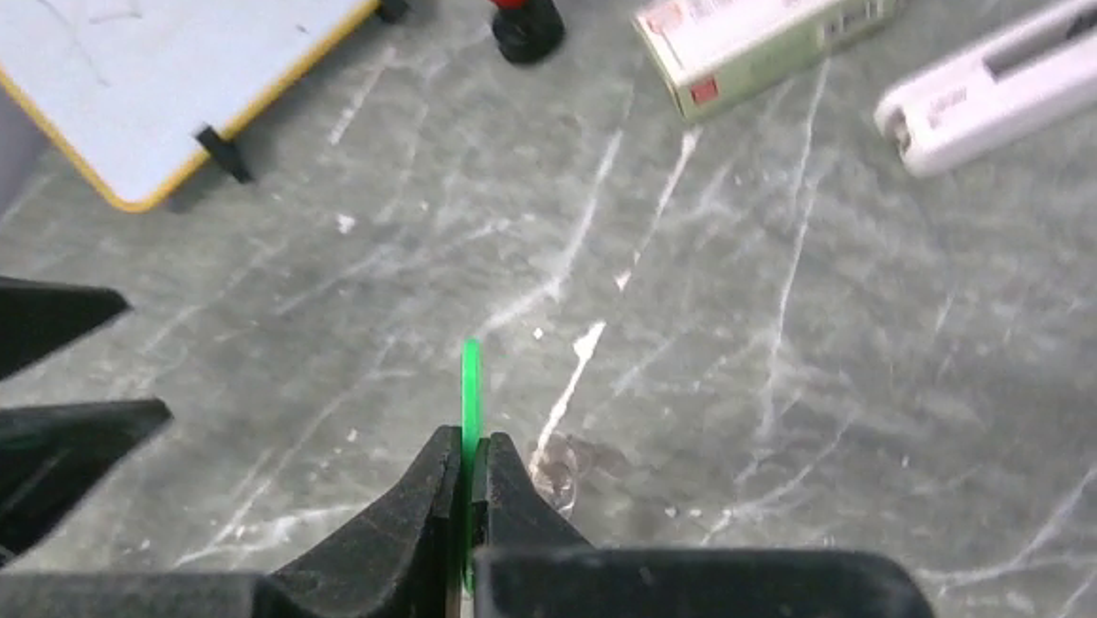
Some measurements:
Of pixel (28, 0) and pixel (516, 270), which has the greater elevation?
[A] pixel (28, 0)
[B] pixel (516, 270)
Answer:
[A] pixel (28, 0)
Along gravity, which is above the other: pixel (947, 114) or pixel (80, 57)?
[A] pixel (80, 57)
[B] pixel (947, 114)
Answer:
[A] pixel (80, 57)
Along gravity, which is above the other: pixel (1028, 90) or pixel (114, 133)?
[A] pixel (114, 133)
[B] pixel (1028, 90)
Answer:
[A] pixel (114, 133)
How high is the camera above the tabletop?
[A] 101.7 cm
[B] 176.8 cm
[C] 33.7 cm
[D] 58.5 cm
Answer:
[C] 33.7 cm
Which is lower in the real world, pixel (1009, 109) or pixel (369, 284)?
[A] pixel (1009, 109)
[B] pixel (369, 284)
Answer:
[B] pixel (369, 284)
